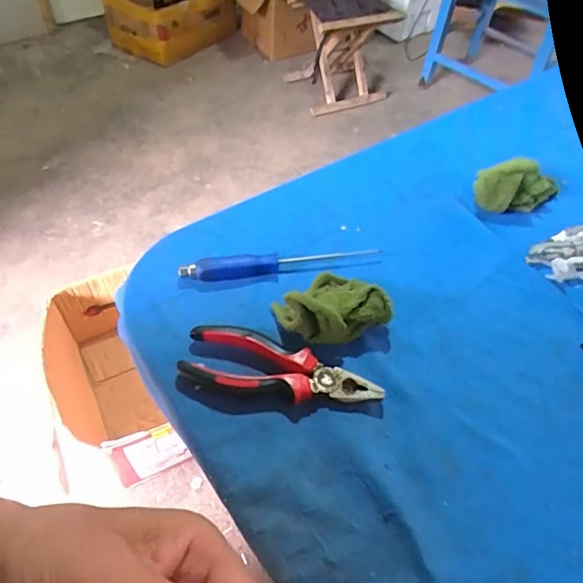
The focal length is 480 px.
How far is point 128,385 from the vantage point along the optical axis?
107.0 cm

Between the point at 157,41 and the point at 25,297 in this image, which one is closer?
the point at 25,297

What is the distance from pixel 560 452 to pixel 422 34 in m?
2.14

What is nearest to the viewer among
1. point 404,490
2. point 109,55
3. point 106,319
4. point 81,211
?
point 404,490

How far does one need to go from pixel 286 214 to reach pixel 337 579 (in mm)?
330

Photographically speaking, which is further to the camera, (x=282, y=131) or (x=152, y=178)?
(x=282, y=131)

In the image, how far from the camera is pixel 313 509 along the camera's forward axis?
332 mm

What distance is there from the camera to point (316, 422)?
37.3cm

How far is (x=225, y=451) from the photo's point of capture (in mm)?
355

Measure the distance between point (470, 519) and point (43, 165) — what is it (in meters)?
1.56

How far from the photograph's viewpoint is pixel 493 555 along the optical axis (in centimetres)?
32.6

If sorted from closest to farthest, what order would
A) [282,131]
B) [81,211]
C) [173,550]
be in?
[173,550], [81,211], [282,131]

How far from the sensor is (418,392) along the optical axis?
0.40 meters

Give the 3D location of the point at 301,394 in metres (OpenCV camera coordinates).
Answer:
(0.007, 0.079, 0.370)

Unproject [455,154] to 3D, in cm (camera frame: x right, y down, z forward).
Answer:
(20.1, -16.8, 59.1)

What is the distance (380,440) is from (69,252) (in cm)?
116.0

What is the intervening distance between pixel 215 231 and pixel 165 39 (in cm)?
169.5

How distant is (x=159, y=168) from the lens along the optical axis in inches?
59.53

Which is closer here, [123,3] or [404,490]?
[404,490]

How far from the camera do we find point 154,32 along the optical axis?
1865 millimetres

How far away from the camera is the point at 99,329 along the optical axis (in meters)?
1.11

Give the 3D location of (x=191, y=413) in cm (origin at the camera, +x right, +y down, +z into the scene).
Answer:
(-7.8, 9.5, 37.5)

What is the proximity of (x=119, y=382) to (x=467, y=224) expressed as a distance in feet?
2.76
